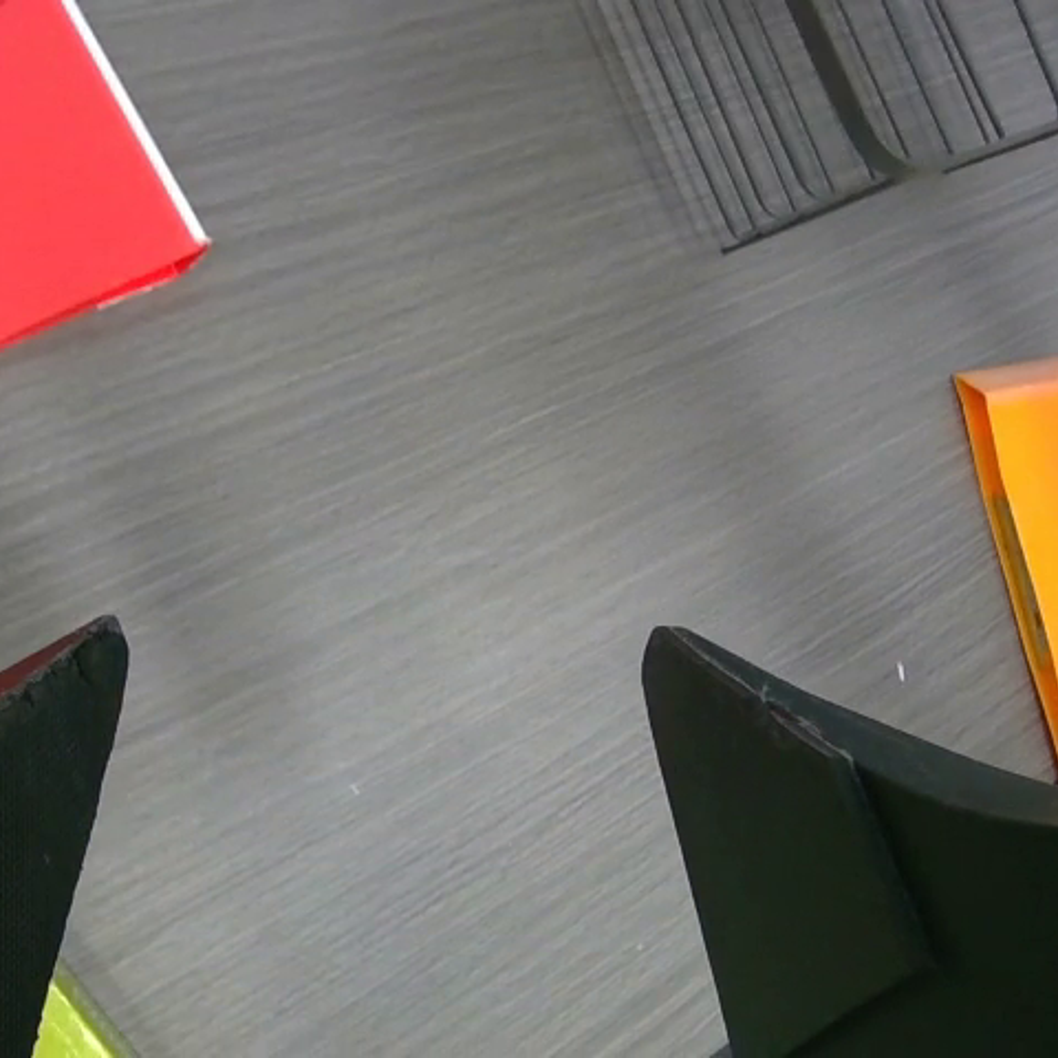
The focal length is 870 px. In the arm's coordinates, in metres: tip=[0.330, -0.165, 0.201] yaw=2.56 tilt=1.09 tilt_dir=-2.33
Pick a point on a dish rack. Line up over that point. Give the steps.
Dish rack: pixel (779, 111)
Going straight down, the gripper lands at: (242, 669)
Gap right in the image ≈ 0.268 m
Gap up in the image ≈ 0.291 m
Image right, in the arm's axes = (cos(yaw), sin(yaw)) = (cos(2.56), sin(2.56)) = (-0.836, 0.549)
Image up, in the arm's axes = (-sin(yaw), cos(yaw)) = (-0.549, -0.836)
Move = gap right · image right + gap up · image up = 0.268 · (-0.836, 0.549) + 0.291 · (-0.549, -0.836) = (-0.384, -0.096) m
Goal = tip + move = (0.330, -0.165) + (-0.384, -0.096) = (-0.054, -0.261) m
Distance to move = √((-0.384)² + (-0.096)²) = 0.396 m
Lined up already (within 0.02 m)? 0.396 ≥ 0.02, so no
